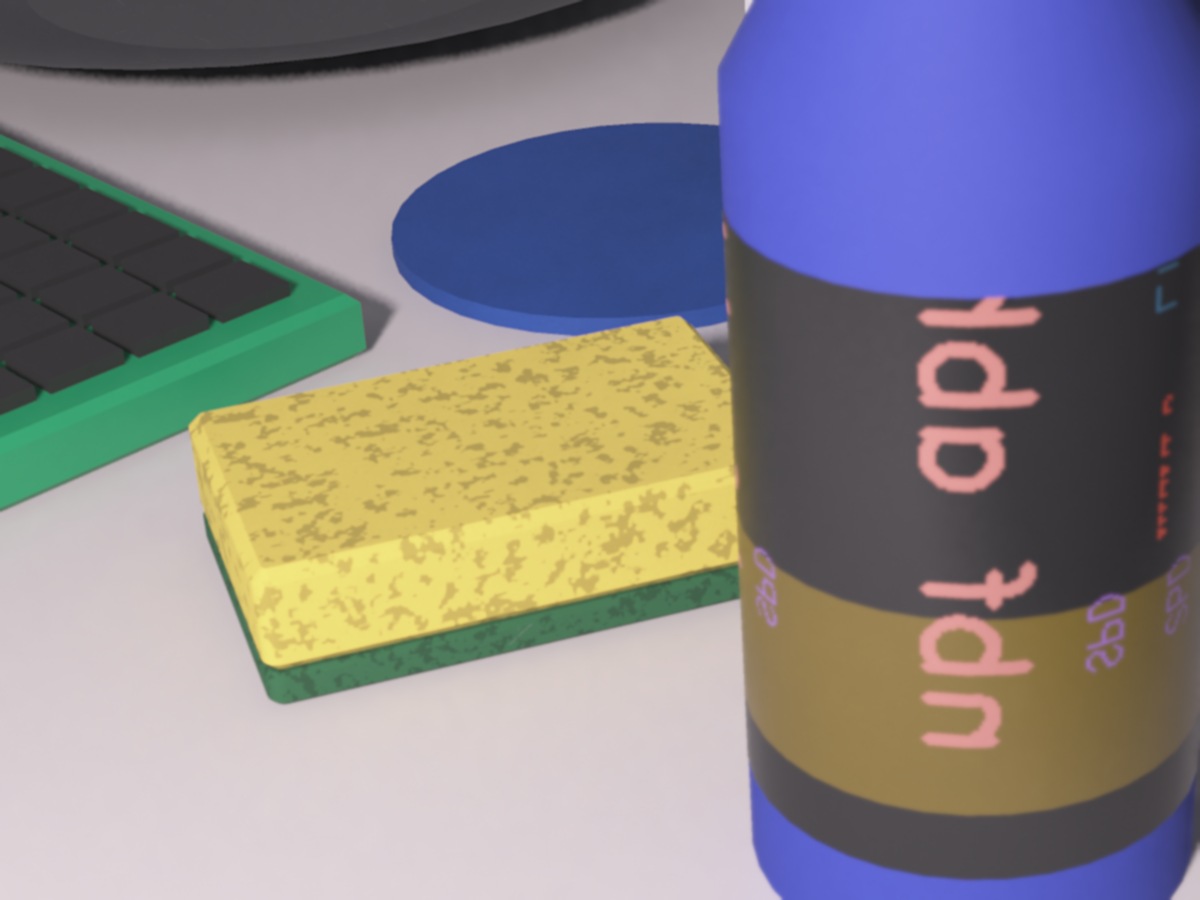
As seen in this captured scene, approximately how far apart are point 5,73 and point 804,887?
397 mm

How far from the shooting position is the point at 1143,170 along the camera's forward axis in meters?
0.284

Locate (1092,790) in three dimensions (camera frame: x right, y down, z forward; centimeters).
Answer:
(6.2, 4.3, 32.3)

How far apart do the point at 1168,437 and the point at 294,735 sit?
15.0cm

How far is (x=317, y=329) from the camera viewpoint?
49.2cm

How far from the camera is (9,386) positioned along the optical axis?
18.27 inches

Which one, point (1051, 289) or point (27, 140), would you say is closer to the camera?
point (1051, 289)

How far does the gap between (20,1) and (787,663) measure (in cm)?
43.8

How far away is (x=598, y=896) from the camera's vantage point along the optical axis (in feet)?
1.157

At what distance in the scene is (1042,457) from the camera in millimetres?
297

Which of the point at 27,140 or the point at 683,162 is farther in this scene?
the point at 27,140

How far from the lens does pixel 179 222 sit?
0.532m

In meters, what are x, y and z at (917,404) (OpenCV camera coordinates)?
(0.037, -0.005, 0.295)

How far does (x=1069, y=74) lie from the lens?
0.280m

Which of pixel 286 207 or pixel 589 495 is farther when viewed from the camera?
pixel 286 207

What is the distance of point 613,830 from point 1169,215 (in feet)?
0.417

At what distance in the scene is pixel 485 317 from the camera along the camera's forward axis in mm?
512
